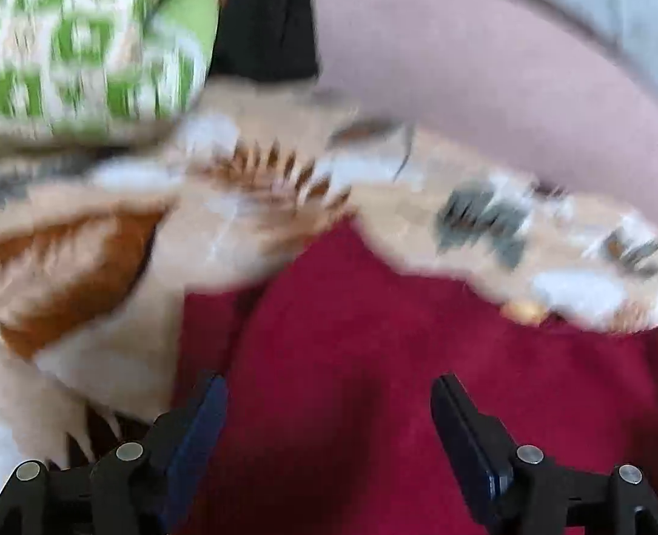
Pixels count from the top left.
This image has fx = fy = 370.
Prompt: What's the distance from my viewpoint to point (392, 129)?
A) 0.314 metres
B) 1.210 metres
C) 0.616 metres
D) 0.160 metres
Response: A)

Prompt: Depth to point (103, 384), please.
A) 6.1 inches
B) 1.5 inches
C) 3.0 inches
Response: A)

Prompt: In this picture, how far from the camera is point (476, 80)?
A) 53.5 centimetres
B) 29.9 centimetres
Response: B)

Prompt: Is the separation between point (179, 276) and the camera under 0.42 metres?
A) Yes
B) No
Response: A)

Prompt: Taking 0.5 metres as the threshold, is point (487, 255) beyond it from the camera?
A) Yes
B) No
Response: B)

